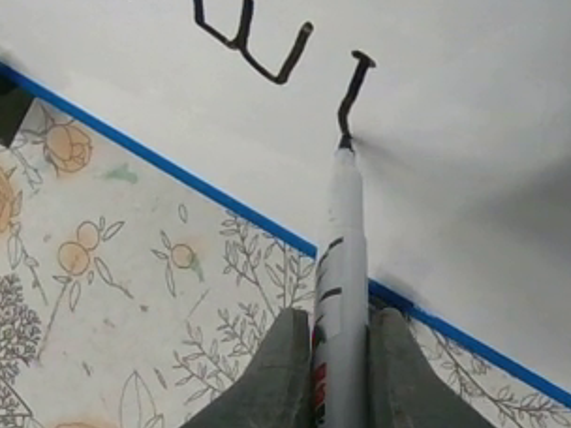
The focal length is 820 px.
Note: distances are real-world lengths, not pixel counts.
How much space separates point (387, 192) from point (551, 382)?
0.071 m

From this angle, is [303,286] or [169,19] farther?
[303,286]

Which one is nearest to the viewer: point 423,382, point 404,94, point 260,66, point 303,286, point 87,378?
point 423,382

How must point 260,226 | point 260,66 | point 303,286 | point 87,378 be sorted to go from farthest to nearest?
point 87,378 > point 303,286 > point 260,226 > point 260,66

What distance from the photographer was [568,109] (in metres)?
0.150

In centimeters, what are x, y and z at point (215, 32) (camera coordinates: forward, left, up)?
(19.4, 1.6, 4.3)

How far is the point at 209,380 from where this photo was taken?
0.903ft

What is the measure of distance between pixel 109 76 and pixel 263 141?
0.173ft

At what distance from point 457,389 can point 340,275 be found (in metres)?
0.119

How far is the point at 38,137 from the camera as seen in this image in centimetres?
29.6

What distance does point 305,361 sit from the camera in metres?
0.115

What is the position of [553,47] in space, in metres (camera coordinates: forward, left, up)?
(0.143, -0.048, 0.030)

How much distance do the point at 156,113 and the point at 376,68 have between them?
8.3 cm

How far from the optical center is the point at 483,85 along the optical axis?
15.8 centimetres

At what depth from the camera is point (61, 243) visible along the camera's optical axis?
0.293 meters

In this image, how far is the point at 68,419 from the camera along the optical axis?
293 millimetres

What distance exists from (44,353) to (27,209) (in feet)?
0.171

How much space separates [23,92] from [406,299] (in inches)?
5.73

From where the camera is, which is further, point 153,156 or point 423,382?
point 153,156

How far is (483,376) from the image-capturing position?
245 mm

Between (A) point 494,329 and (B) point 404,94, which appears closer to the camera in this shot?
(B) point 404,94

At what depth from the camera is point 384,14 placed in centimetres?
16.0

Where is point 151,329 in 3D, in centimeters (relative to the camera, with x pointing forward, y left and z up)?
(28.2, 4.5, -4.0)
